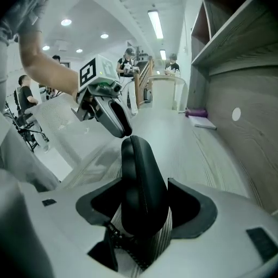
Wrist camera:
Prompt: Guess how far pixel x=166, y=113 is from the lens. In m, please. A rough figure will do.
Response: I'd estimate 0.52 metres.

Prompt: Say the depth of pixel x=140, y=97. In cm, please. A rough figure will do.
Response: Roughly 298 centimetres.

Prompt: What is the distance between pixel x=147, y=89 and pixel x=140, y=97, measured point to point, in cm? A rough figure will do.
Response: They're about 77 centimetres apart.

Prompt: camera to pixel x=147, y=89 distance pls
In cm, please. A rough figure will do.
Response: About 331 centimetres from the camera.

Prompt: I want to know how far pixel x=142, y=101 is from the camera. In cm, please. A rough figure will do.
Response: Somewhere near 315 centimetres.

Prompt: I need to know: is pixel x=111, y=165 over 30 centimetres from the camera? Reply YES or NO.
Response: NO

